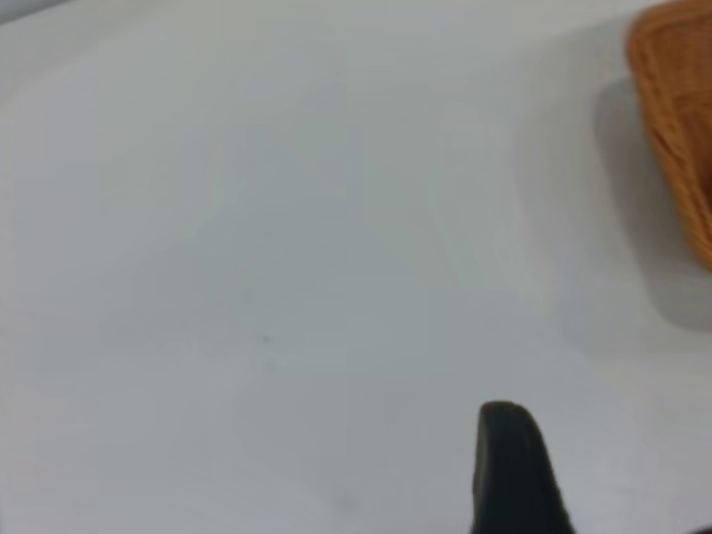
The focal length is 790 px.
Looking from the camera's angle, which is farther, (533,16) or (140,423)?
(533,16)

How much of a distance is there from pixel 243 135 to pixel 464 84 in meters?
0.176

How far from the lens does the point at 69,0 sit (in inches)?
27.57

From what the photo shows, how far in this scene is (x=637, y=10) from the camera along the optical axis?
613 millimetres

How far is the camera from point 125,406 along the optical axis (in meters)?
0.563

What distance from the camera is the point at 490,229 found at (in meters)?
0.572

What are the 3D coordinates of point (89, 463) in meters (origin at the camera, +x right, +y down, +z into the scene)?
(-0.185, 0.137, 0.552)

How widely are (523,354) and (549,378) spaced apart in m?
0.023

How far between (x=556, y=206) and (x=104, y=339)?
343 mm

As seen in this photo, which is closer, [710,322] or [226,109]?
[710,322]

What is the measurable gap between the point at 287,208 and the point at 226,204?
48 millimetres

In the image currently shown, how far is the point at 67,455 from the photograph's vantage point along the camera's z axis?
55.7 centimetres

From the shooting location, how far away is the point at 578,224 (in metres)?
0.564

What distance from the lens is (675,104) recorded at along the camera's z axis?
572 millimetres

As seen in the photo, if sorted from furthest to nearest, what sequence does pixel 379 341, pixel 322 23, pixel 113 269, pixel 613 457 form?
pixel 322 23, pixel 113 269, pixel 379 341, pixel 613 457

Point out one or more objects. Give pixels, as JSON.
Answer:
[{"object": "yellow basket", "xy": [682, 126]}]

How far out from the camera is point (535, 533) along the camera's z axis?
0.090m

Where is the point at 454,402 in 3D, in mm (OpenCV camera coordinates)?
(66, 92, 533)
